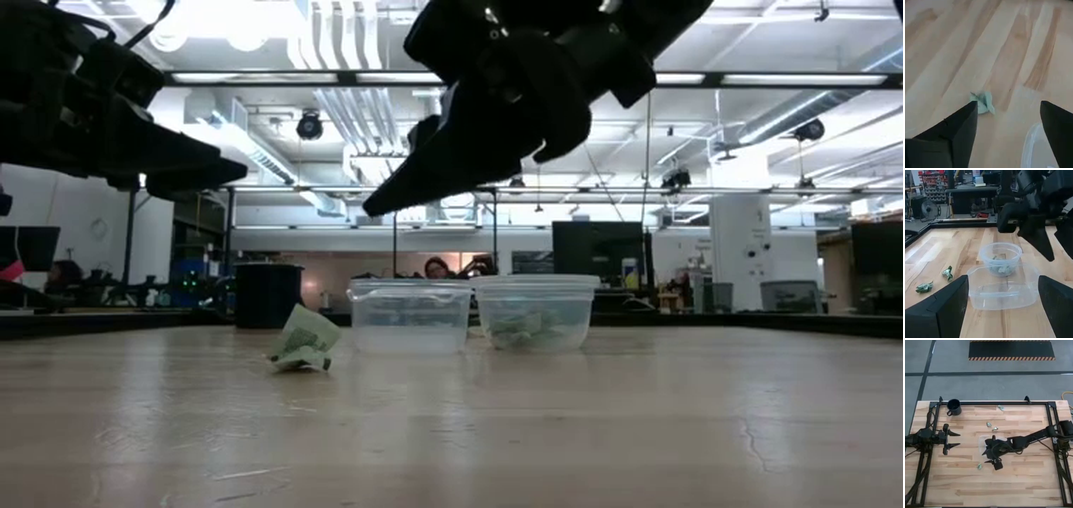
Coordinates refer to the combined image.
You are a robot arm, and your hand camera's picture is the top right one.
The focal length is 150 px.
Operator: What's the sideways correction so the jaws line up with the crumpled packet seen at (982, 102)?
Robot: 3.2 centimetres left
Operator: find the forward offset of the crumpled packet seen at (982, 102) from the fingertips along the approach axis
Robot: 7.9 centimetres
